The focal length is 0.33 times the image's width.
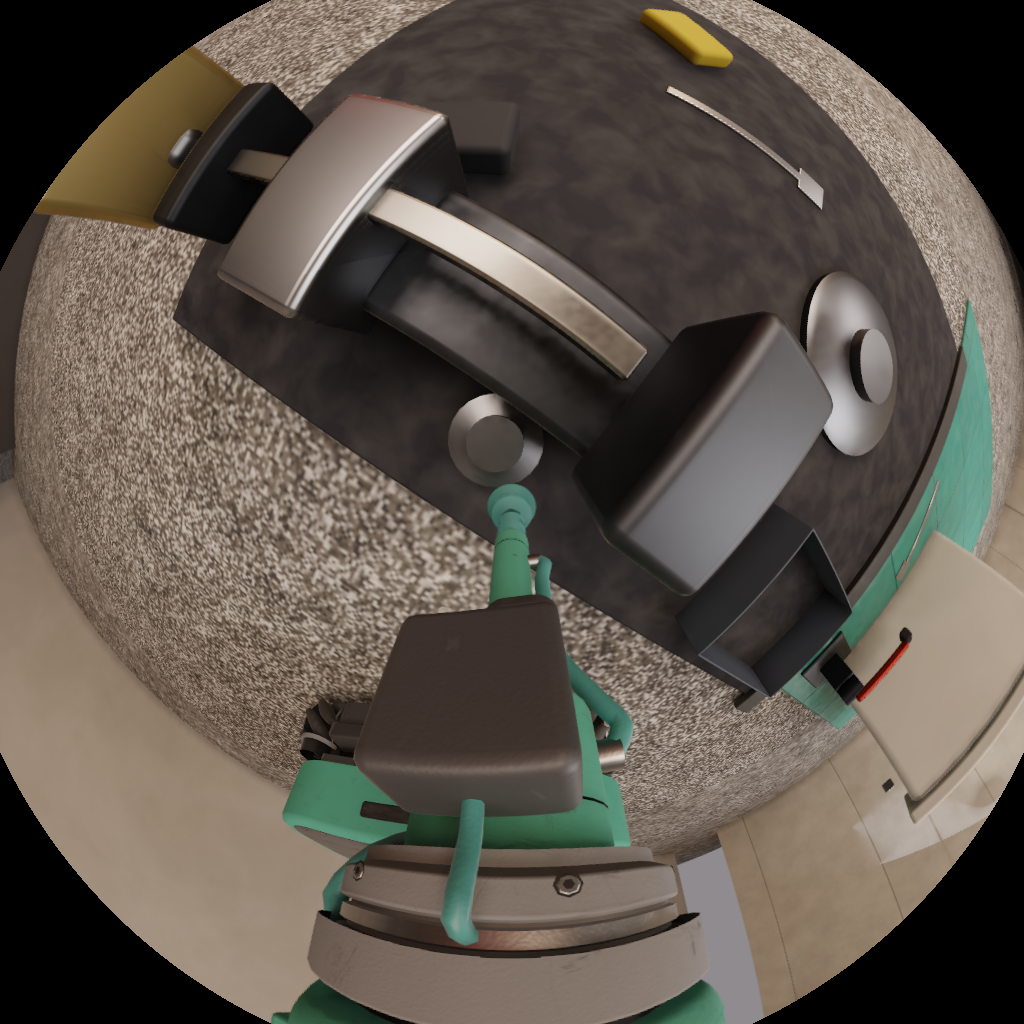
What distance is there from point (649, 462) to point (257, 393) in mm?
412

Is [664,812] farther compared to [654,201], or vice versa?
[664,812]

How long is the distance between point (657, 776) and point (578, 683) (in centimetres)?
91.1

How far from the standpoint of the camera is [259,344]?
0.897 ft

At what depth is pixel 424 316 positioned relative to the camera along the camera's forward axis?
0.211 meters

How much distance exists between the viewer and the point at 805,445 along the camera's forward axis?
0.137m

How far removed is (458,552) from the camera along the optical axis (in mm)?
381

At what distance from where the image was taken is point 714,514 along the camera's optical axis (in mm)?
153

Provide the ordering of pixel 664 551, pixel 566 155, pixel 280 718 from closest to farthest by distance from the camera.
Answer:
pixel 664 551 → pixel 566 155 → pixel 280 718

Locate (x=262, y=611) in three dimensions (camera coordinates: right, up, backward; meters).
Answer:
(-0.397, -0.158, -0.426)

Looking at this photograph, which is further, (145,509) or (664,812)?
(664,812)

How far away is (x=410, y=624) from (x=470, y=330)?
21.5 cm

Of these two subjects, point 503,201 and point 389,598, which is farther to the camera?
point 389,598

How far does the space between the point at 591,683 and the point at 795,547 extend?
1.163 ft

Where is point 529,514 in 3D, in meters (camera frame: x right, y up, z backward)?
(0.011, -0.002, -0.218)

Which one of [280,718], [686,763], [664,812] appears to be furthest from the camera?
[664,812]

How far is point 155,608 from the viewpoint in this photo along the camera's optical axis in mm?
451

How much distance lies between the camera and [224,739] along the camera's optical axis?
672 millimetres

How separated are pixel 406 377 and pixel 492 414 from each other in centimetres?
9.2

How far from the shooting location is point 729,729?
0.566 metres

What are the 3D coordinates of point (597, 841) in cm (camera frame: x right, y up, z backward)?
(1.5, -5.8, -3.9)

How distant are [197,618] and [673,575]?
0.783m

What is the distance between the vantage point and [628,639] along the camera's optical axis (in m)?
0.434
